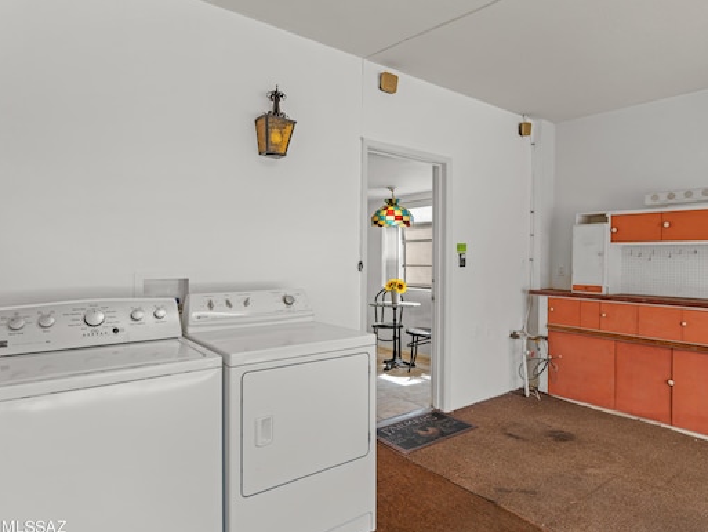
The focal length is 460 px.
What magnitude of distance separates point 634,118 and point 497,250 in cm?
169

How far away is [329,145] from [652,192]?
2.85 m

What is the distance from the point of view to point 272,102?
2722mm

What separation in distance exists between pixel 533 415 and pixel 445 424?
780 millimetres

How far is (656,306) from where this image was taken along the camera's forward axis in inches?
133

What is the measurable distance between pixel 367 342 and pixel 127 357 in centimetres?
97

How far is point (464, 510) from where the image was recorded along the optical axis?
2.32 meters

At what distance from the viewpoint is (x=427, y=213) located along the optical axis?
7062 millimetres

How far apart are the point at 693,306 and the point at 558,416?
130 cm

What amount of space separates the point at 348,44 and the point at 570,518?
2.96 meters

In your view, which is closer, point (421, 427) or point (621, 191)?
point (421, 427)

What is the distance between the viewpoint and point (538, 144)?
4.41 meters

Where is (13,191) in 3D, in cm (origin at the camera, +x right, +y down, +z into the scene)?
(-144, -32, 207)

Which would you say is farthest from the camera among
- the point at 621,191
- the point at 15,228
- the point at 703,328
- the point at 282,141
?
the point at 621,191

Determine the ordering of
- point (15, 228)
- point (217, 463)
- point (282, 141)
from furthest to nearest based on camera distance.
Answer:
point (282, 141) → point (15, 228) → point (217, 463)

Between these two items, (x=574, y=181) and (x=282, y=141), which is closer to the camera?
(x=282, y=141)

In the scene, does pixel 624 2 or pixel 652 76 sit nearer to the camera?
pixel 624 2

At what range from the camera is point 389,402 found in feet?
13.3

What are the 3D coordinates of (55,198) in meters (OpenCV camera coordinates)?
(-1.32, -0.30, 2.16)

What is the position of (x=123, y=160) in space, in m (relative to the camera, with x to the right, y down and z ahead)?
(-1.10, -0.51, 2.31)

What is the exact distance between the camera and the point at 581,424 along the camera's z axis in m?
3.42

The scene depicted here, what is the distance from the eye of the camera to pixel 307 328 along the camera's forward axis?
94.6 inches

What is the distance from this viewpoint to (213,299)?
2349 millimetres
